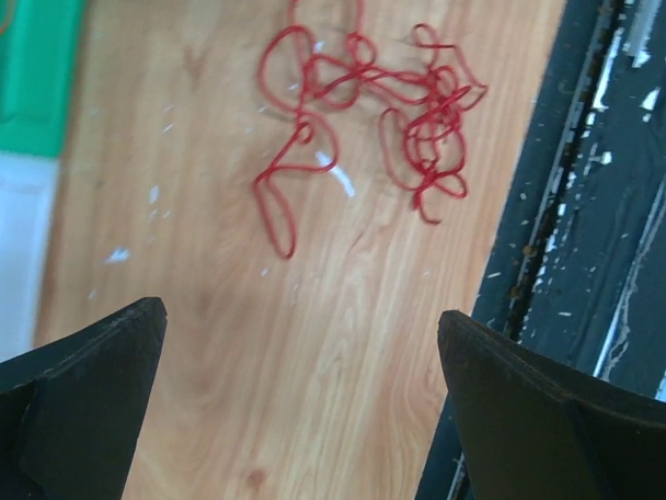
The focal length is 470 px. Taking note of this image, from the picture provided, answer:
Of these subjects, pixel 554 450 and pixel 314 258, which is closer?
pixel 554 450

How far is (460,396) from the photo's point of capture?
0.127m

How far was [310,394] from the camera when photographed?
12.14 inches

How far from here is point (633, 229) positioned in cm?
32.7

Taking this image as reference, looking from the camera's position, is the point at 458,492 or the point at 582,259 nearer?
the point at 582,259

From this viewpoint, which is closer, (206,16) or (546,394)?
(546,394)

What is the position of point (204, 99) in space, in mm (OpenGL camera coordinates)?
(-73, 85, -262)

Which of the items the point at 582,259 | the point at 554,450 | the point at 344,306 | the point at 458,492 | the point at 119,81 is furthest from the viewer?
the point at 458,492

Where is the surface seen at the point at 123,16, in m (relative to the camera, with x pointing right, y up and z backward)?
(-0.113, 0.125, -0.247)

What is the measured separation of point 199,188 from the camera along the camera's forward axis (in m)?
0.271

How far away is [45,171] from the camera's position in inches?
8.74

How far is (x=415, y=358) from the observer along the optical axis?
31.7cm

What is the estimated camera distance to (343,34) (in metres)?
0.270

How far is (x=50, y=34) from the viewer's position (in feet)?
0.685

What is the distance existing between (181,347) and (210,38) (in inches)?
7.12

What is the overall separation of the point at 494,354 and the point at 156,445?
26.2 centimetres

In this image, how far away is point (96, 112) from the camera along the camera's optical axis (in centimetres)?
25.3

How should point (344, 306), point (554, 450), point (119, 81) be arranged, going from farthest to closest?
point (344, 306) → point (119, 81) → point (554, 450)

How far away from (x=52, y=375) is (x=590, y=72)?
33.5cm

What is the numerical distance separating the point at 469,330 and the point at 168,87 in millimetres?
215

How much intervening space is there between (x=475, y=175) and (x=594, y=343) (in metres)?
0.149

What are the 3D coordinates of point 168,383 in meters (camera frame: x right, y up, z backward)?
(-0.104, -0.084, -0.289)

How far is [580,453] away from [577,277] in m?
0.283
